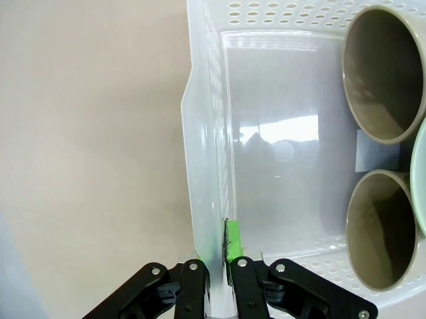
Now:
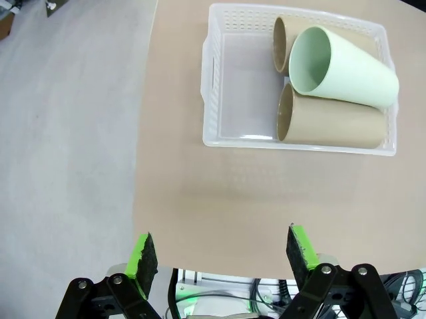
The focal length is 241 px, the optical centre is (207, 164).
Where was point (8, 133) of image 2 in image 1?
out of view
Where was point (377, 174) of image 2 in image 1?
hidden
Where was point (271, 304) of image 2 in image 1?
out of view
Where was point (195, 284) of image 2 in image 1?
out of view
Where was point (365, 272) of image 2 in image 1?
on the gripper
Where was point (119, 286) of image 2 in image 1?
on the gripper
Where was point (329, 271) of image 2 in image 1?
on the gripper
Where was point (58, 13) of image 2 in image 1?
out of view
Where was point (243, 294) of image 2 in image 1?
out of view
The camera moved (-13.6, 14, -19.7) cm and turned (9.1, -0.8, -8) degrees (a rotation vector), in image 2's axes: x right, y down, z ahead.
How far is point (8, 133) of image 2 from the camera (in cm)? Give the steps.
In image 1: out of view, so can't triangulate
Estimated depth ≈ 110.2 cm
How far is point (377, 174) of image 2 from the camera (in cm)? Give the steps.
In image 1: hidden, so can't triangulate
Estimated depth ≈ 38.5 cm
